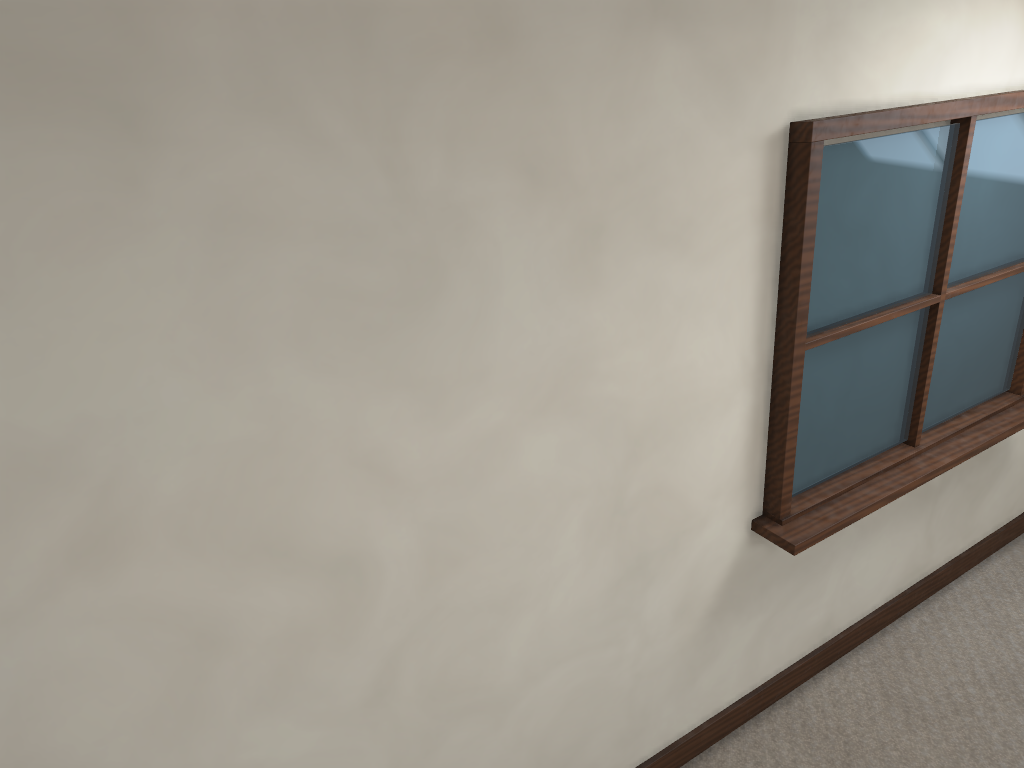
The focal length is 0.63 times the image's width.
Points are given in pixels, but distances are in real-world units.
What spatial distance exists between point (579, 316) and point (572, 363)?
116mm

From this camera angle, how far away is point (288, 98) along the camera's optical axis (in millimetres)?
1103

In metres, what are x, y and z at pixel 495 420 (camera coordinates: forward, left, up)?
(1.516, 0.038, -0.085)

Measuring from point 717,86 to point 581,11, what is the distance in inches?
16.42

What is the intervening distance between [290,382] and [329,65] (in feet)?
1.876

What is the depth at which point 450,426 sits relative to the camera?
146.0cm

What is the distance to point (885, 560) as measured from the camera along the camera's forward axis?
271.7 cm

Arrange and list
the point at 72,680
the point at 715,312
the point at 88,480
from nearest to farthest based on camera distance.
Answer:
the point at 88,480
the point at 72,680
the point at 715,312

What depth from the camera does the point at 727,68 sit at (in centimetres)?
154.2

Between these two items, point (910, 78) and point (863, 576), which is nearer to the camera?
point (910, 78)

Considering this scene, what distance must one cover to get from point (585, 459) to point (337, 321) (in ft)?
2.479

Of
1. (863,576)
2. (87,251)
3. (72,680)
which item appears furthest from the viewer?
(863,576)

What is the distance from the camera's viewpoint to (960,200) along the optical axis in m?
2.085

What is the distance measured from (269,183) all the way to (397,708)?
1.274 m

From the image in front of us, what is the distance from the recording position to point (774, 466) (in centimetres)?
206.5

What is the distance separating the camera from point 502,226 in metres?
1.374

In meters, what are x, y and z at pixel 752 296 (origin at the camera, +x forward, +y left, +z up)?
(1.824, -0.674, 0.245)

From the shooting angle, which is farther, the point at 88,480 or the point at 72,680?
the point at 72,680

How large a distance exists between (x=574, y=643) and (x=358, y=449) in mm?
957

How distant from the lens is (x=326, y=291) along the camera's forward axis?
1.233 metres

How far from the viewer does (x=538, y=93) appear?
4.345 ft

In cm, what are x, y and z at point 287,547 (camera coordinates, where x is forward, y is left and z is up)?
(135.2, 46.6, -34.0)

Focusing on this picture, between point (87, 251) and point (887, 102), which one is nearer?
point (87, 251)
